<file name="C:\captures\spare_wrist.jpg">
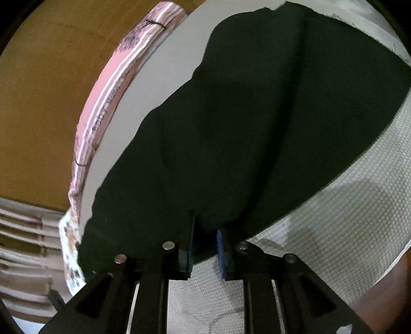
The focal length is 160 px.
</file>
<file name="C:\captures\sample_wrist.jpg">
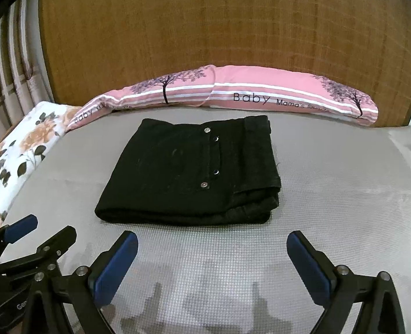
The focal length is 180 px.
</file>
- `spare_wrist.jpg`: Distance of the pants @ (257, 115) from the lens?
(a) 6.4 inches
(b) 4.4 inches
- b
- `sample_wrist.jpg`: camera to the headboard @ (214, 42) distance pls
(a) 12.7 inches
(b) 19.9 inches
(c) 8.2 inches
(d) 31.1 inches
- b
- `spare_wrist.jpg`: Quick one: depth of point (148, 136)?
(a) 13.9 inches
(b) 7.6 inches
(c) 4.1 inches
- b
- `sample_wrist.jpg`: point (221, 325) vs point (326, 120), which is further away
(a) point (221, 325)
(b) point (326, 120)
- b
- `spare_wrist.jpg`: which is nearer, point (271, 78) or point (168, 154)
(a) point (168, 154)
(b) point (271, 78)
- b
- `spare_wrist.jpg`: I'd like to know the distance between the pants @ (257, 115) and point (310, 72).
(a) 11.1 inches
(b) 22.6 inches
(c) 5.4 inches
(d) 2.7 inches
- d
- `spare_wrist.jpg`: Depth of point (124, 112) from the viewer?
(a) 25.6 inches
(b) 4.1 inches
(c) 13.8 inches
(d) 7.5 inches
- c
